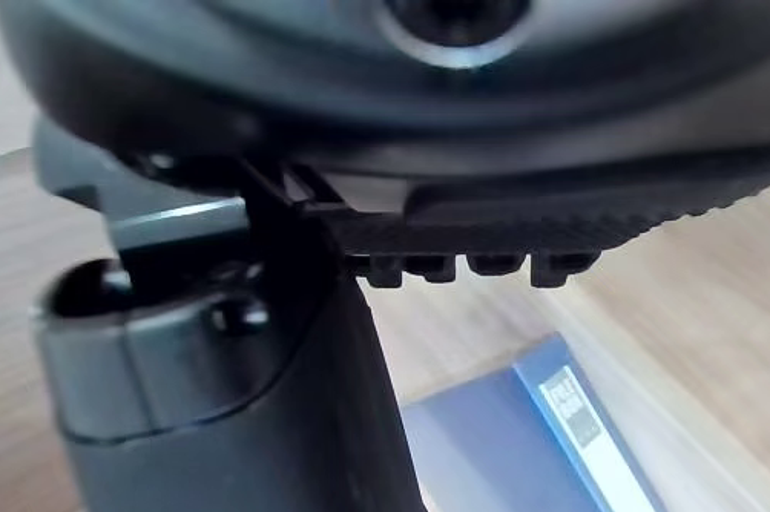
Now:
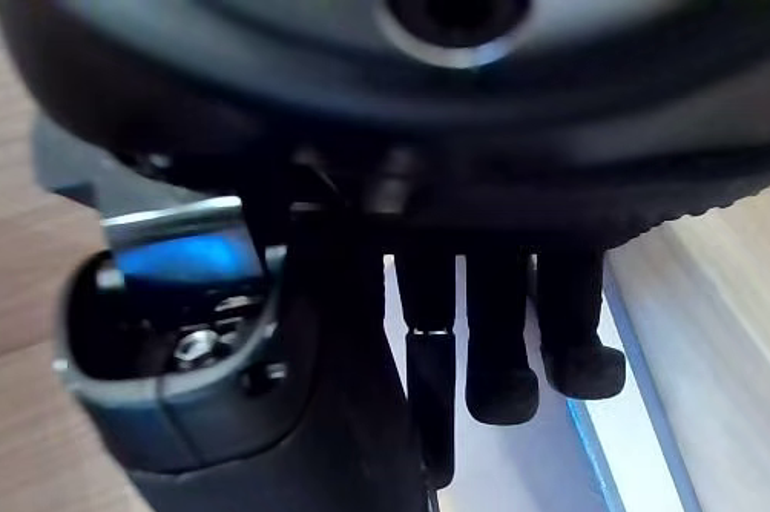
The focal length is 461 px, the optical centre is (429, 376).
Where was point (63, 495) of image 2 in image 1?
out of view
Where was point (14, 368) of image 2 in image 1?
out of view
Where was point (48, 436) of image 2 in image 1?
out of view
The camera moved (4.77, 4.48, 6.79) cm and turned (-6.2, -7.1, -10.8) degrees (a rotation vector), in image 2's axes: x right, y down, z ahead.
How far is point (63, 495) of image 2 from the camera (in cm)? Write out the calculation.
Match in image 1: out of view, so can't triangulate
Depth by eye ≈ 34.7 cm
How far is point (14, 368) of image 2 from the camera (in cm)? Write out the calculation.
Match in image 1: out of view, so can't triangulate
Depth by eye ≈ 36.8 cm
